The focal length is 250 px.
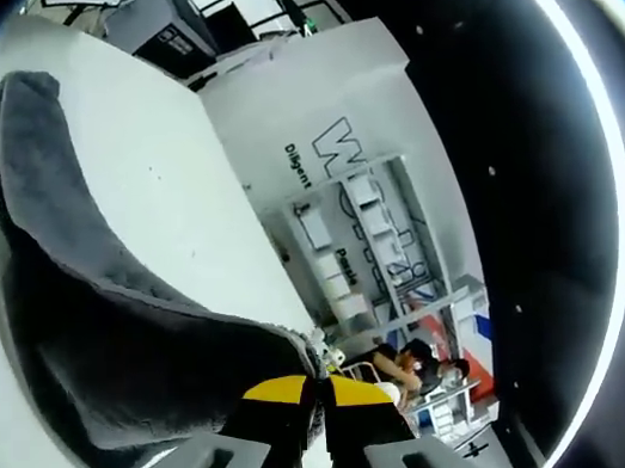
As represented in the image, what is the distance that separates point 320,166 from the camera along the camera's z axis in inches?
106.05

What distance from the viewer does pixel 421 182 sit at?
8.818 ft

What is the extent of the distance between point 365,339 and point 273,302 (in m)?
1.803

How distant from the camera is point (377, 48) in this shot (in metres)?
2.255

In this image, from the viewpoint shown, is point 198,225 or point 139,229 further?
point 198,225

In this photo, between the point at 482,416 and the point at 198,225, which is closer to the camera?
the point at 198,225

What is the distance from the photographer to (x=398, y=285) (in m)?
2.884

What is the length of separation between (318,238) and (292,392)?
7.972 ft

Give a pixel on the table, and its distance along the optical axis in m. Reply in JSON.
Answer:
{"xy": [179, 189], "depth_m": 0.575}

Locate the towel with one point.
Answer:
(83, 309)

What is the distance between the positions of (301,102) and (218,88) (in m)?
0.971

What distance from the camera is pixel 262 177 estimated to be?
107.63 inches

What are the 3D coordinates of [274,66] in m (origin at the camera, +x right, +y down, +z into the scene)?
(-0.415, -1.876, 2.334)

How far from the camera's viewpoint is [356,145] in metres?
2.641

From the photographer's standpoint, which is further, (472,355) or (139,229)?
(472,355)

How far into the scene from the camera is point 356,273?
9.494 feet

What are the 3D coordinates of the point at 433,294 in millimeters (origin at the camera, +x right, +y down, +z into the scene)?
(1540, 738, 2895)

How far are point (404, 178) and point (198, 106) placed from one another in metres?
1.935

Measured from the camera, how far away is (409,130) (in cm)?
259.1
